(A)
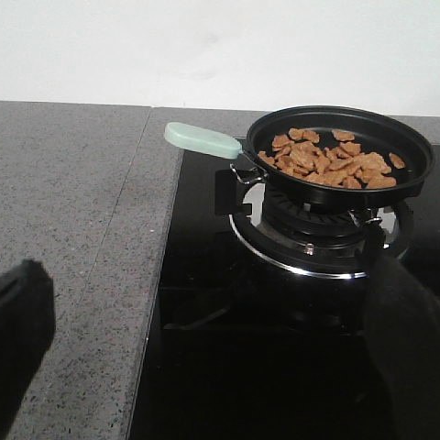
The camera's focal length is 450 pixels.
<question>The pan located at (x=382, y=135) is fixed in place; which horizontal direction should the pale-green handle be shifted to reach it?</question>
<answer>right</answer>
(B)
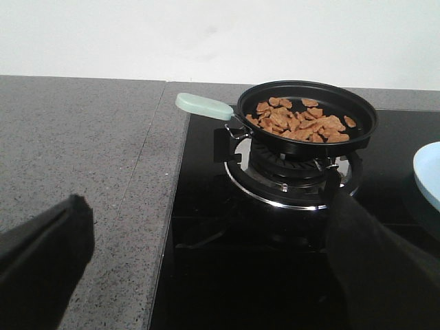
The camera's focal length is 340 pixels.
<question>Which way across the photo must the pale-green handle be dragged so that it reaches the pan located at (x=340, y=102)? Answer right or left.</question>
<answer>right</answer>
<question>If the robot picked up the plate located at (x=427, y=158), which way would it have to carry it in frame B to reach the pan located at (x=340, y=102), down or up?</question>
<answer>up</answer>
